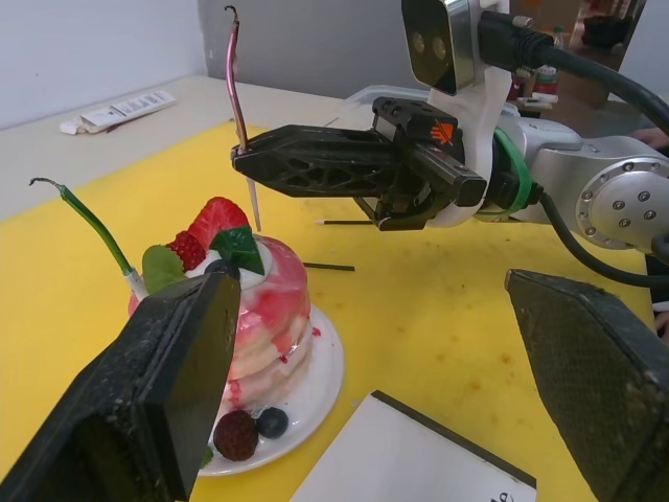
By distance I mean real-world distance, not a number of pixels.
The estimated distance from point (550, 178) to point (607, 403) is 19 cm.
When point (607, 403) and point (460, 204) are compared by distance to the camera, the closer is point (607, 403).
From the look of it, point (619, 82) is 13 cm from the camera.
In camera coordinates, point (447, 73) has a depth of 18 cm.
From point (447, 73) to point (647, 231) it is 15 cm.
Measured from the camera, point (550, 178) is 23 cm away.
